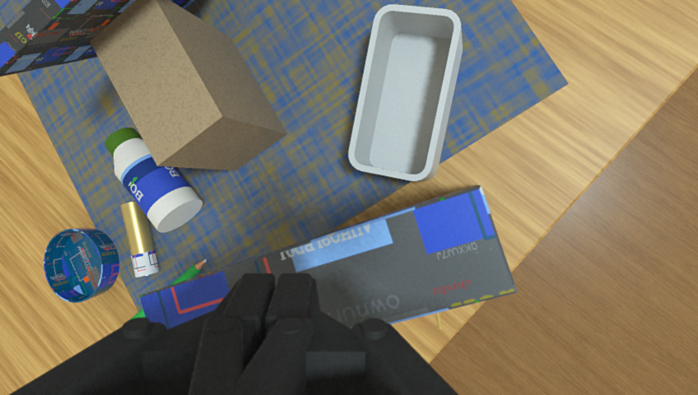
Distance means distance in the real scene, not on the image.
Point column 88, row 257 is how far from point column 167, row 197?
approximately 6 inches

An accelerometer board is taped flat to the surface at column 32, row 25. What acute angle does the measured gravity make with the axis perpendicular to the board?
approximately 26 degrees

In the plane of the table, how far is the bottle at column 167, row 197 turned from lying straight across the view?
approximately 48 degrees

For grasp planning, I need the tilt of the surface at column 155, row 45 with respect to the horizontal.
approximately 0 degrees

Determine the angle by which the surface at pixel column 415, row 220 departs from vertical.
approximately 90 degrees

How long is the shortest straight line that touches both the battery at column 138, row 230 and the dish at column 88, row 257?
approximately 1 inch

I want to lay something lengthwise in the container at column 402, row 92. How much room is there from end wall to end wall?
approximately 4 inches

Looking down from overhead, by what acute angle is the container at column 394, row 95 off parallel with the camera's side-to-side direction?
approximately 79 degrees

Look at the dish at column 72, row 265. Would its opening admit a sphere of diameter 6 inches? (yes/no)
no

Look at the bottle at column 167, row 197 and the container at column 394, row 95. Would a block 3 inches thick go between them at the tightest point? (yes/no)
yes

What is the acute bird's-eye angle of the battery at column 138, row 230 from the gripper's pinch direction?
approximately 76 degrees

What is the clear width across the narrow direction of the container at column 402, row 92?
approximately 2 inches

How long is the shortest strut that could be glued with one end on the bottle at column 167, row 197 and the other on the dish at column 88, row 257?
approximately 3 inches

